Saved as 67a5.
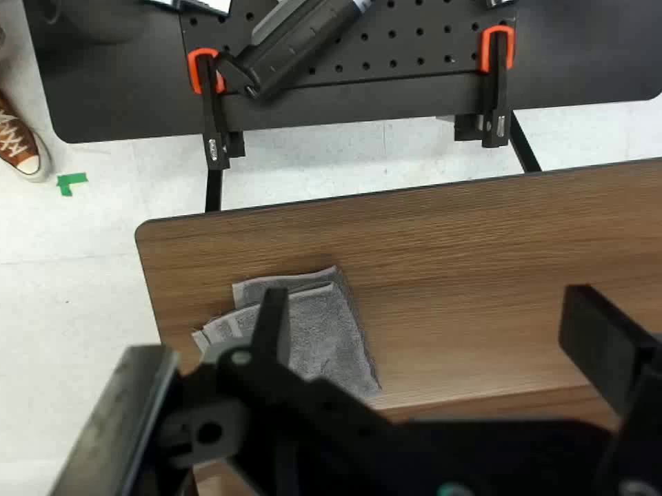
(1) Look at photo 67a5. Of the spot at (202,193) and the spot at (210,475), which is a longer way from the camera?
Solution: The spot at (202,193) lies farther out.
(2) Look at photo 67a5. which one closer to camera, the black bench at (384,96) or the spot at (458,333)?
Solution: Closer: the black bench at (384,96)
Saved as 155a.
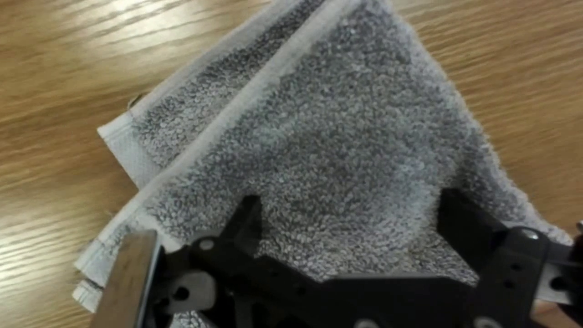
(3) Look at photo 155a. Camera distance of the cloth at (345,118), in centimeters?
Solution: The depth is 14.6 centimeters.
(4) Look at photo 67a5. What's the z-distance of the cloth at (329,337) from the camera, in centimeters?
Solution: Somewhere near 56.7 centimeters.
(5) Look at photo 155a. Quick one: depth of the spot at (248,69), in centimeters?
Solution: 14.3 centimeters from the camera.
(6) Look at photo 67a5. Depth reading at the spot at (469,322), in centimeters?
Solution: Roughly 60.1 centimeters.
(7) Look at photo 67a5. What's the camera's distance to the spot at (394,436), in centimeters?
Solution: It's about 8.2 centimeters away.
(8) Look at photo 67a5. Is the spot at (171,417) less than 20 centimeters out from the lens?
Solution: yes
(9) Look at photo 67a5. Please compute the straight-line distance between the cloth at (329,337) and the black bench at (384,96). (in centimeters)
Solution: About 26.7 centimeters apart.
